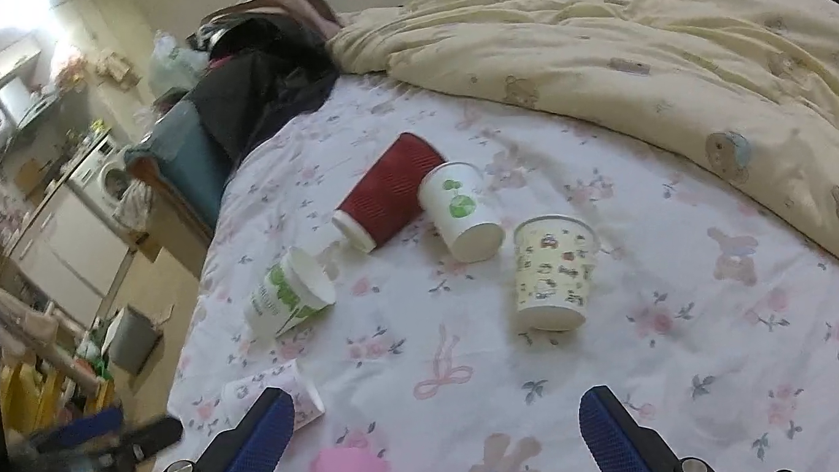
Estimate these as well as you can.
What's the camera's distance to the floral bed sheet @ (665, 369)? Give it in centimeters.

23.4 cm

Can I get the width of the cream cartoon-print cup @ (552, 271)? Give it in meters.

0.059 m

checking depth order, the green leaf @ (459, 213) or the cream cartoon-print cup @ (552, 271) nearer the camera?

The cream cartoon-print cup

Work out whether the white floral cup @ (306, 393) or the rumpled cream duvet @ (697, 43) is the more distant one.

The rumpled cream duvet

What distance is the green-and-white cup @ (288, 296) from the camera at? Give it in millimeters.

342 mm

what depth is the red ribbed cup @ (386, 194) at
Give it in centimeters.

39.3 cm

